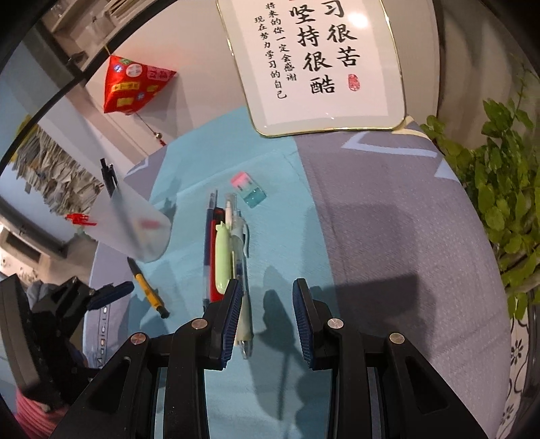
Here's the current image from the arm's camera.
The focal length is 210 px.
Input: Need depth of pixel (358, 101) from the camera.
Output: 18.1 cm
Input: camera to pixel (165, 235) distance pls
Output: 23.6 cm
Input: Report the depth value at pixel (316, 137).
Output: 22.2 cm
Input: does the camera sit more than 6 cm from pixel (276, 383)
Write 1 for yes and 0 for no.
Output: 1
